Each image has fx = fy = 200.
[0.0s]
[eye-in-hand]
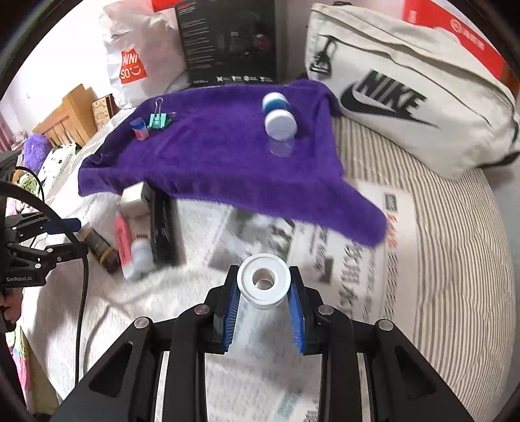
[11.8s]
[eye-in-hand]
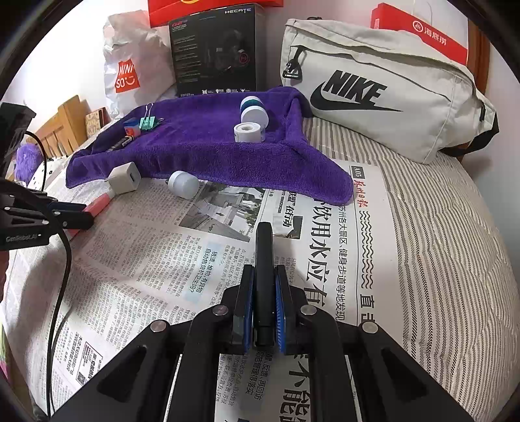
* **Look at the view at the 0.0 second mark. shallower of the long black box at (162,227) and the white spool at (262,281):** white spool
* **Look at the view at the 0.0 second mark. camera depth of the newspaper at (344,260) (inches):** 5.9
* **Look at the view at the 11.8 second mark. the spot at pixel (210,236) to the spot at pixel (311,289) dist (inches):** 3.3
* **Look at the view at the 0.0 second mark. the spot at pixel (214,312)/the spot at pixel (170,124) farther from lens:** spot at pixel (170,124)
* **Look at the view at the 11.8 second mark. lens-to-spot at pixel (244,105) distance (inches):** 9.9
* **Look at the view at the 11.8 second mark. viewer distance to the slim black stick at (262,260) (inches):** 4.6
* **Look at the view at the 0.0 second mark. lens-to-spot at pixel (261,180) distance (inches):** 6.0
